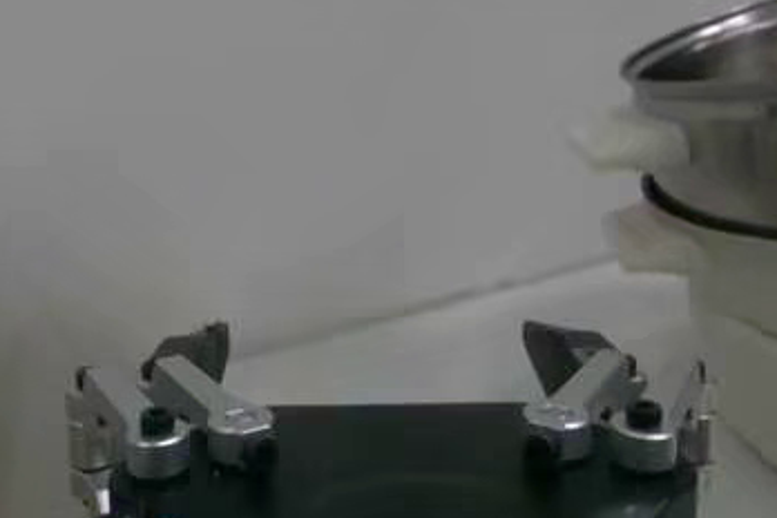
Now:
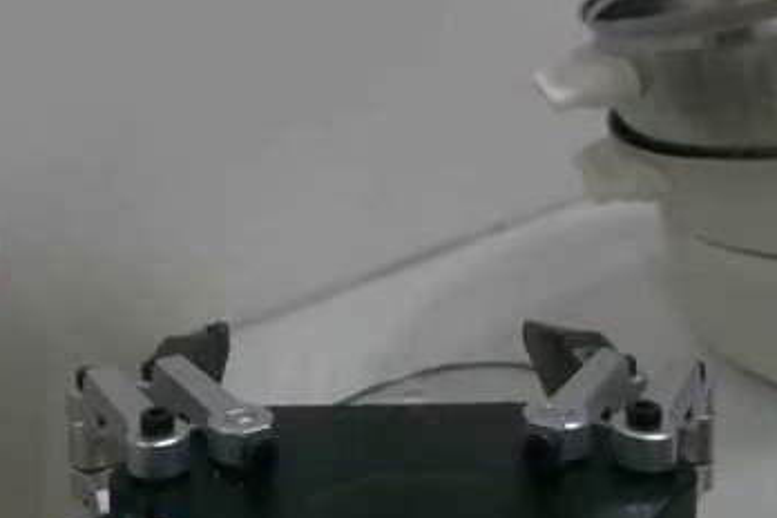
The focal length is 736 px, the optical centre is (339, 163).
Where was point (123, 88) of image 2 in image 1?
[133, 102]
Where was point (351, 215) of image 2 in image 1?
[354, 255]
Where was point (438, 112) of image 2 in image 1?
[454, 158]
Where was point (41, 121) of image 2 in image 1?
[44, 129]
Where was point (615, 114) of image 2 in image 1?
[650, 180]
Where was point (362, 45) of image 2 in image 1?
[382, 82]
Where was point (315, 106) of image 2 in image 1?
[328, 139]
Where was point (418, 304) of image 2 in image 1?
[417, 356]
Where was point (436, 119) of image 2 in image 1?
[451, 164]
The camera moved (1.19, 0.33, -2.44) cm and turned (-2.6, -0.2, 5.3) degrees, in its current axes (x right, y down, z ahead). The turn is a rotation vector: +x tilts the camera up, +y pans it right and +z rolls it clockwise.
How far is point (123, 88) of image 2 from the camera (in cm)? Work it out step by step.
Match in image 1: (133, 102)
Lens distortion: small
With the camera's turn undone = (133, 102) rotated by (2.6, 0.2, -5.3) degrees = (129, 88)
Shift in x = 129 - 123 = 6 px, too small to triangulate
Depth by eye ≈ 73.3 cm
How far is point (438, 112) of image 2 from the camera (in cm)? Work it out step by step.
Match in image 1: (454, 158)
Lens distortion: small
With the camera's turn undone = (454, 158) rotated by (2.6, 0.2, -5.3) degrees = (454, 114)
Shift in x = 454 - 438 = 16 px
Pixels from centre = 454 - 339 = 115 px
Depth = (focal length × move right - pixels from centre × move ahead) / shift = (736 × 1.19 - 115 × (-2.44)) / 16 = (875.84 - (-280.6)) / 16 = 1156.44 / 16 = 72.3 cm
